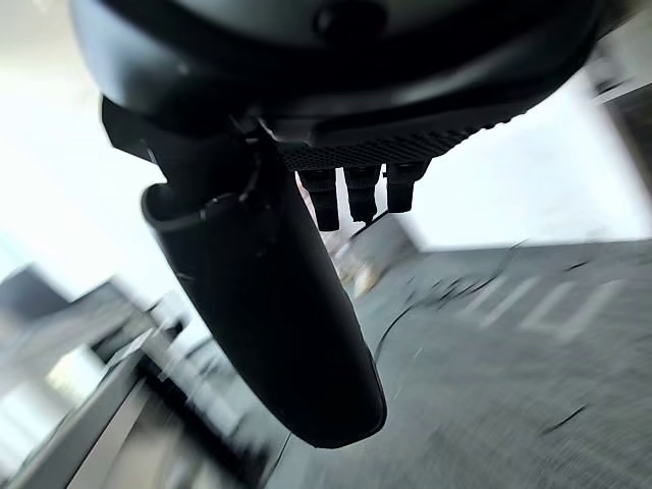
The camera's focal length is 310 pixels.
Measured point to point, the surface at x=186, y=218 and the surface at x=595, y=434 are 82.8 cm apart.
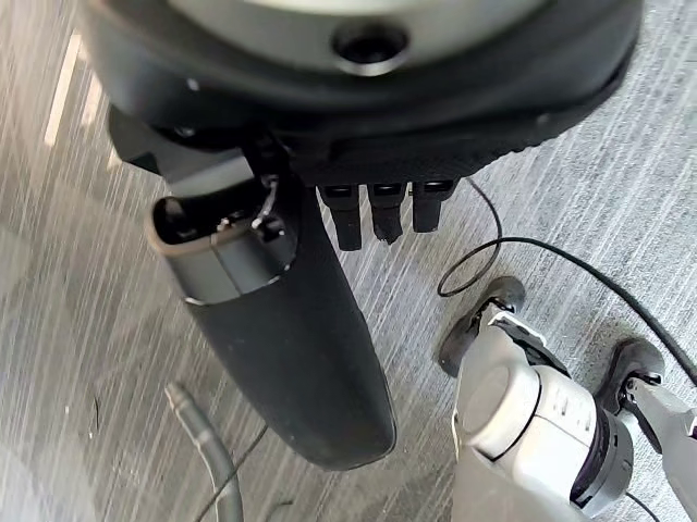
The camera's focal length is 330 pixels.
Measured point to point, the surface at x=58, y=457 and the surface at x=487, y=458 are 121.6 cm apart.
